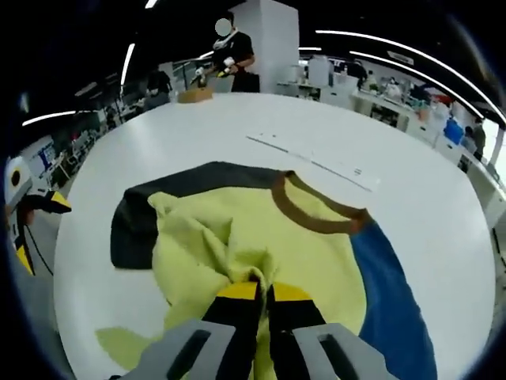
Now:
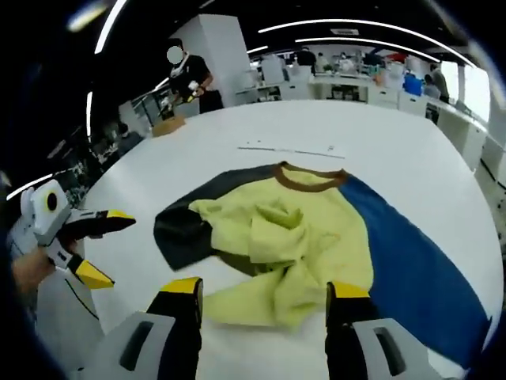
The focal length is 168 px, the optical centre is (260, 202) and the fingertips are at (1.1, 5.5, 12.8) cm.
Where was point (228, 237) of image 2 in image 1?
[165, 259]
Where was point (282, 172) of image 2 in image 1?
[284, 185]
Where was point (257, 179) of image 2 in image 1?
[248, 185]
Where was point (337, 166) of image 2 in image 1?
[359, 201]
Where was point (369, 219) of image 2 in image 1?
[372, 299]
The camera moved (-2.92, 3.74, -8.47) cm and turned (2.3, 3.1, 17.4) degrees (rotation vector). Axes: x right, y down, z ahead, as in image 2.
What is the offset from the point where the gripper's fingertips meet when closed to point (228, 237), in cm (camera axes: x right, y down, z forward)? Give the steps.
Match in image 1: (165, 259)
Lens distortion: too large to triangulate
Depth ≈ 21.1 cm
Right of the camera = (x - centre x) · depth / focal length = (228 - 260) · 21.1 / 168 = -4.0 cm
Down from the camera = (y - centre y) · depth / focal length = (237 - 202) · 21.1 / 168 = 4.4 cm
Offset = (right, down, depth) - fingertips = (-4.0, 4.4, 21.1) - (1.1, 5.5, 12.8) = (-5.1, -1.1, 8.3) cm
Between the fingers? no
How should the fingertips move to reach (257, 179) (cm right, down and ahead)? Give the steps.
Match in image 1: (248, 185)
Lens distortion: small
Corrected for the turn = (248, 185) rotated by (-2.3, -3.1, -17.4) degrees = (235, 197)
Parallax in x = 235 - 257 = -22 px
Pixels from centre = 235 - 260 = -25 px
Depth = (focal length · move right - pixels from centre · move ahead) / parallax = (168 · (-2.92) - (-25) · (-8.47)) / (-22) = (-490.56 - 211.75) / (-22) = -702.31 / (-22) = 31.9 cm
Right of the camera = (x - centre x) · depth / focal length = (257 - 260) · 31.9 / 168 = -0.6 cm
Down from the camera = (y - centre y) · depth / focal length = (179 - 202) · 31.9 / 168 = -4.4 cm
Offset = (right, down, depth) - fingertips = (-0.6, -4.4, 31.9) - (1.1, 5.5, 12.8) = (-1.7, -9.9, 19.1) cm
Between the fingers? no
